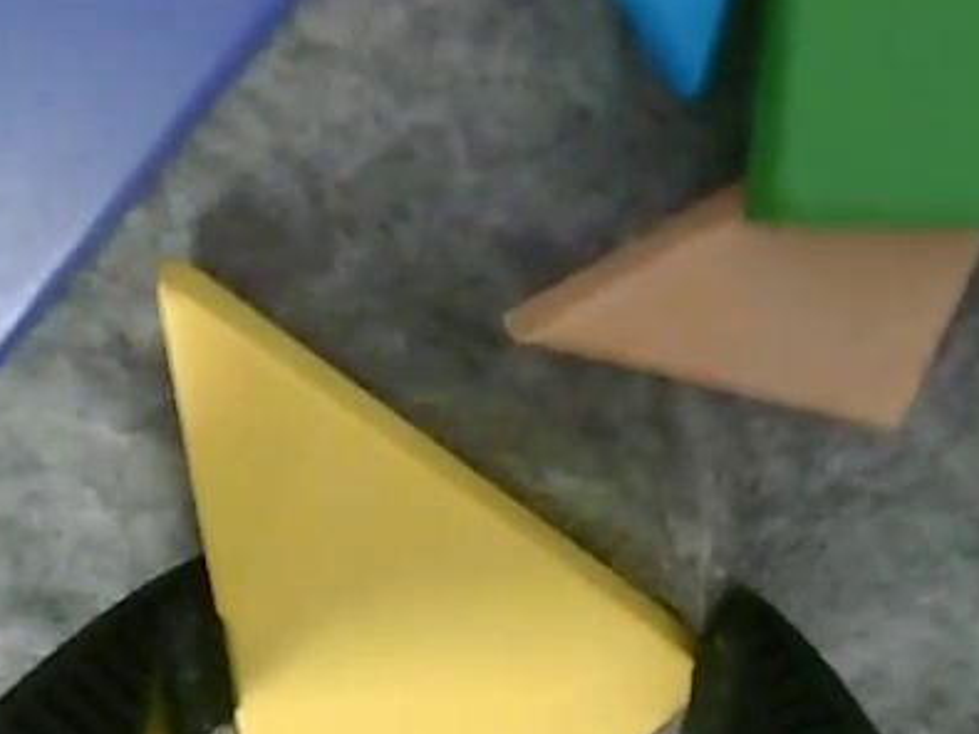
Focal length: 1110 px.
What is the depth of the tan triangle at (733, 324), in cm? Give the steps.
Physical size ≈ 1.5 cm
Edge pixels: (718, 390), (758, 224)
Size in pixels = √((758 − 718)² + (390 − 224)²) = 171 px
Distance = focal length × physical size ÷ size in pixels = 1110 × 1.5 ÷ 171 = 9.7 cm
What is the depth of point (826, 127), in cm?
8.0
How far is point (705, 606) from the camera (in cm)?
11.8
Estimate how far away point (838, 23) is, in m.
0.078
